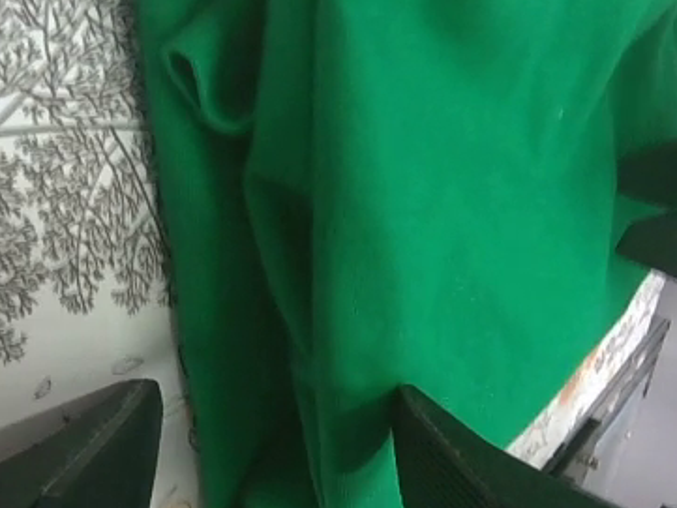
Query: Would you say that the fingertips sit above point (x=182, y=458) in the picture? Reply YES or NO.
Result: YES.
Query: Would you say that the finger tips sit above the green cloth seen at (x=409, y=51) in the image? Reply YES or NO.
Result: NO.
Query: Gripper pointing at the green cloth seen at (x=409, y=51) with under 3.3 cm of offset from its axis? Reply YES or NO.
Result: NO.
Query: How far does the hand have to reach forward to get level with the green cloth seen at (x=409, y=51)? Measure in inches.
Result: About 1.2 in.
